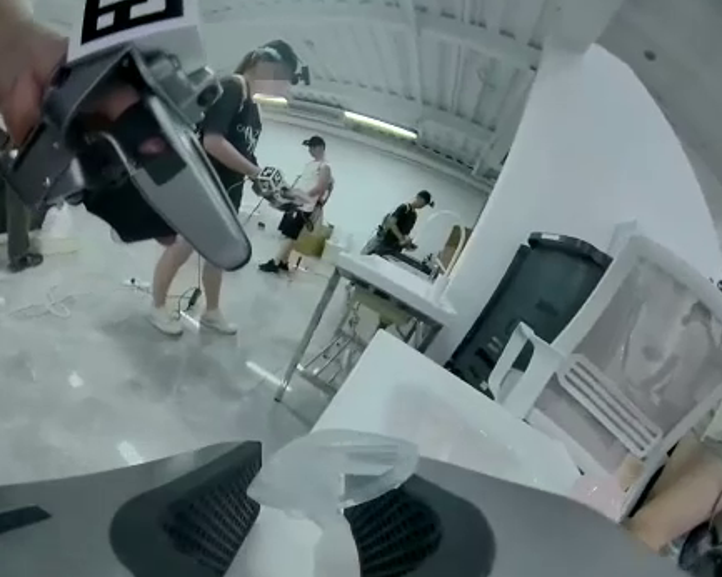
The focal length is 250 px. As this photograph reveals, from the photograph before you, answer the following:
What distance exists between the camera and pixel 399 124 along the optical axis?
3.73m

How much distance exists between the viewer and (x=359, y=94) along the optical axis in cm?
355.7

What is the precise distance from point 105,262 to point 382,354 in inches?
97.38

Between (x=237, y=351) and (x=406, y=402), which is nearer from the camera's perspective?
(x=406, y=402)

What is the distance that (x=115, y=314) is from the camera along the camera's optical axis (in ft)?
3.57

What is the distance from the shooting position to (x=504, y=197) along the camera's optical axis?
143.8 cm

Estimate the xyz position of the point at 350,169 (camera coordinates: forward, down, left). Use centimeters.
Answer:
(482.6, -233.2, 13.3)

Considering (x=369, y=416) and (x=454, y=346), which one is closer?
(x=369, y=416)

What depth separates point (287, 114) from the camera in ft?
15.38

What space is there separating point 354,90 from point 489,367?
13.928 feet

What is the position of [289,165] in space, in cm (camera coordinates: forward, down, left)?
(487.8, -256.6, 137.8)

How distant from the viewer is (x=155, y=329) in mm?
1175

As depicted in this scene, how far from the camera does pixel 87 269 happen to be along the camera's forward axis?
128.2cm

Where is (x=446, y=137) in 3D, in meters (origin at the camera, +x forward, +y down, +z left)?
(3.780, -2.355, -1.394)

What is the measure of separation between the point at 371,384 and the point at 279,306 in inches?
79.60

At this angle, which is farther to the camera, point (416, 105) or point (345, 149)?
point (345, 149)

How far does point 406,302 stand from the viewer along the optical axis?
91.5 cm

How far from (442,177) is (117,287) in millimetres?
5027

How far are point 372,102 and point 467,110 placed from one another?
4.668ft

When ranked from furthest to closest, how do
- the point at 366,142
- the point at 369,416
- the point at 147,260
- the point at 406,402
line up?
the point at 366,142
the point at 147,260
the point at 406,402
the point at 369,416

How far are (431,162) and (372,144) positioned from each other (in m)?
1.13

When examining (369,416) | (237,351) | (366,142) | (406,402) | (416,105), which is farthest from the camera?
(366,142)

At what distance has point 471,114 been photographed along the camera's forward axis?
3.06 m
